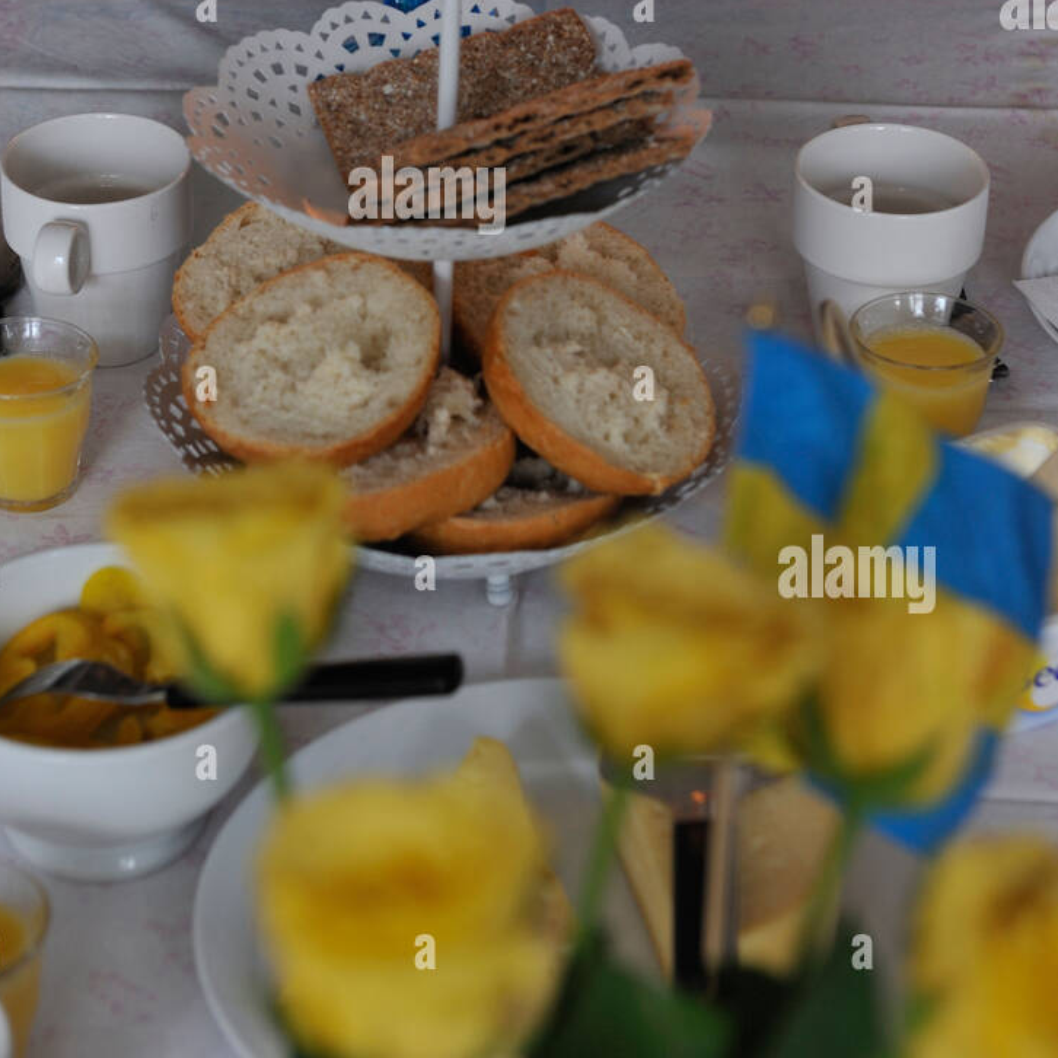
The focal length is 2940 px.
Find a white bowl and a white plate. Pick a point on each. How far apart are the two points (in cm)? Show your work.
White bowl: at (61, 781), depth ≈ 102.5 cm
White plate: at (395, 757), depth ≈ 110.3 cm
Difference across the image ≈ 11.6 cm
Depth difference = 110.3 - 102.5 = 7.8 cm
Straight-line distance = sqrt(difference across the image^2 + depth difference^2) = sqrt(11.6^2 + 7.8^2) = 14.0 cm
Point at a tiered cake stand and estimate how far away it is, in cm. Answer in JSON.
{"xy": [366, 34], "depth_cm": 134.5}
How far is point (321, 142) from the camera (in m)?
1.31
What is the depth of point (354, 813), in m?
0.71
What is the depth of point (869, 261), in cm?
135.1
